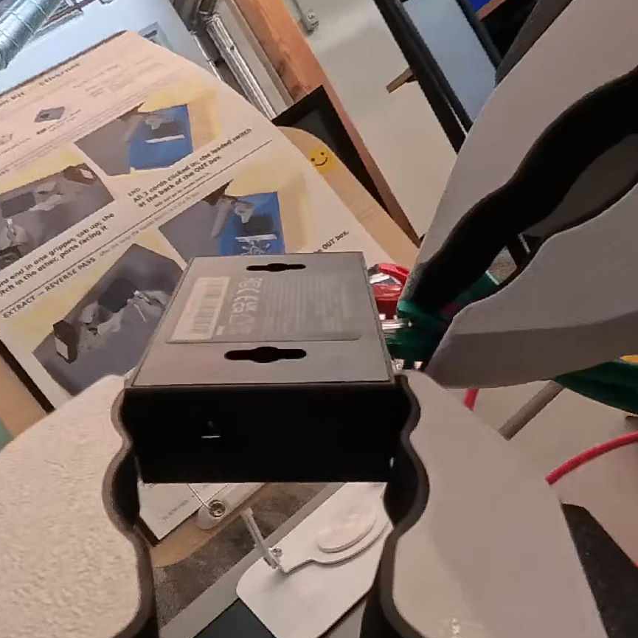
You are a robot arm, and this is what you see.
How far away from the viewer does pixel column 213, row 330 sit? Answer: 13 cm
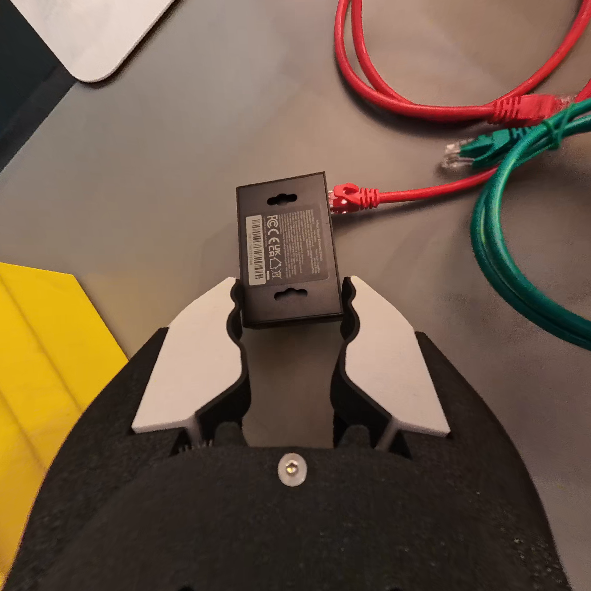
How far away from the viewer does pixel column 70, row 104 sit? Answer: 20 cm
